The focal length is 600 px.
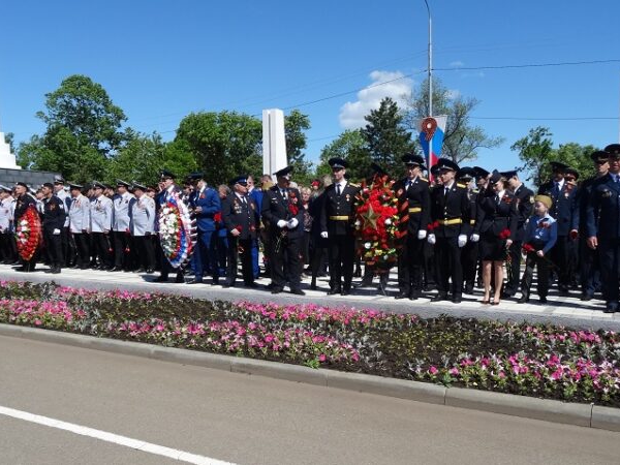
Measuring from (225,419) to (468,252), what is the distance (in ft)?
17.9

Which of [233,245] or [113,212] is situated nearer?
[233,245]

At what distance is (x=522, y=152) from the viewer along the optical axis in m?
47.3

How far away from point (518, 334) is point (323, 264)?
21.3 feet

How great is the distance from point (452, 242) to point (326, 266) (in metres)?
4.78

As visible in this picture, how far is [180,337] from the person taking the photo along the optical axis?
7.44 meters

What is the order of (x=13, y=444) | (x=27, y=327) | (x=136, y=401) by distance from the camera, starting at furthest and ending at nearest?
1. (x=27, y=327)
2. (x=136, y=401)
3. (x=13, y=444)

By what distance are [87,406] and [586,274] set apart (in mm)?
7266

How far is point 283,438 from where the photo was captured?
448cm

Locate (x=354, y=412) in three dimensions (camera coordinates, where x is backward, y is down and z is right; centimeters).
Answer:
(-510, 155, 39)

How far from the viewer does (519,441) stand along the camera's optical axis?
4413 mm

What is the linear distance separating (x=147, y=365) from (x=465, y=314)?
416 centimetres

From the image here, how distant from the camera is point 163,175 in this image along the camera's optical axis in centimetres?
1182

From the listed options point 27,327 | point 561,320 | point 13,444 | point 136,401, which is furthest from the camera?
point 27,327

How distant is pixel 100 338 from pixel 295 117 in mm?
61199

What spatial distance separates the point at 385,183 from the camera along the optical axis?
9363 millimetres

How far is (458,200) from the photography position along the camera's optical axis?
8867mm

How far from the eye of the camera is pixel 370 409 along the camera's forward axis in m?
5.19

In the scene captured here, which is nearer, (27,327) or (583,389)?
(583,389)

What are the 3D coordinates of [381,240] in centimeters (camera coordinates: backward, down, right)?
(-922, 12, 111)

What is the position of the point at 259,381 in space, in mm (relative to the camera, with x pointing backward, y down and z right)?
(-6139, 1539, -516)

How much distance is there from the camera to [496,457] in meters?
4.12

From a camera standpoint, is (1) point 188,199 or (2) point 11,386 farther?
(1) point 188,199
